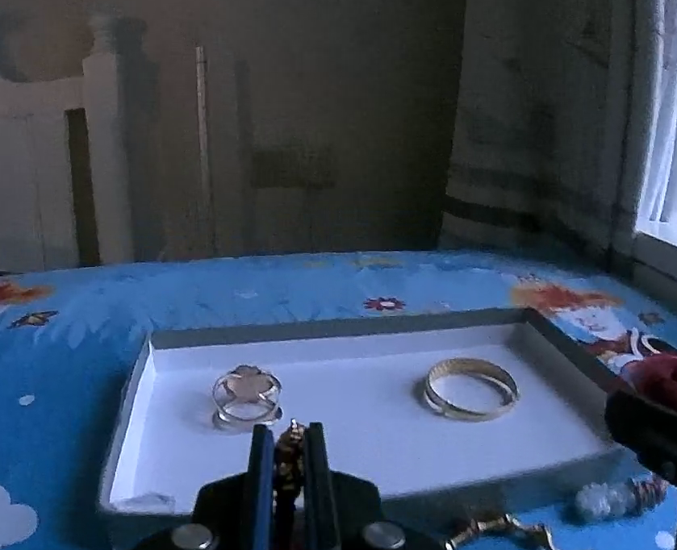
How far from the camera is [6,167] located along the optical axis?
866 millimetres

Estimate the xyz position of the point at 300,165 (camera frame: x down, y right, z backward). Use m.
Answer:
(-0.230, -0.077, -1.026)

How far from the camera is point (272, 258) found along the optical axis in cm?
58.5

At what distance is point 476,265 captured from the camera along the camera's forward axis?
1.938 ft

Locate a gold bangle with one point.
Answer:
(471,389)

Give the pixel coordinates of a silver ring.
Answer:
[246,397]

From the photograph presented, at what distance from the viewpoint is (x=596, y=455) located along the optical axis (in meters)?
0.21

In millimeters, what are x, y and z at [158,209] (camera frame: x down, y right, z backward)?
(-142, -372, -987)

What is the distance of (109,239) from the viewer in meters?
0.95

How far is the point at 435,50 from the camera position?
0.99m

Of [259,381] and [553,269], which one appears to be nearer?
[259,381]

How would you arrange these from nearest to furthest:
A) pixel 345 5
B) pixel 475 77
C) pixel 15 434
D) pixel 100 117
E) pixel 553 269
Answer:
pixel 15 434 → pixel 553 269 → pixel 475 77 → pixel 100 117 → pixel 345 5

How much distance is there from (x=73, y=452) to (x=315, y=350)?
176mm

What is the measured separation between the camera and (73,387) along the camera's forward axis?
12.06 inches

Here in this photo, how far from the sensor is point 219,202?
1.01 meters

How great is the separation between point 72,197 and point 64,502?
2.865ft

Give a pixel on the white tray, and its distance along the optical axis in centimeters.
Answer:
(161,343), 32.2 centimeters

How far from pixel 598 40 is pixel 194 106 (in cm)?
75.5

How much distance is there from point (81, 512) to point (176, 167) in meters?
0.87

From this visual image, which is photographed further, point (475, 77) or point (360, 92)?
point (360, 92)
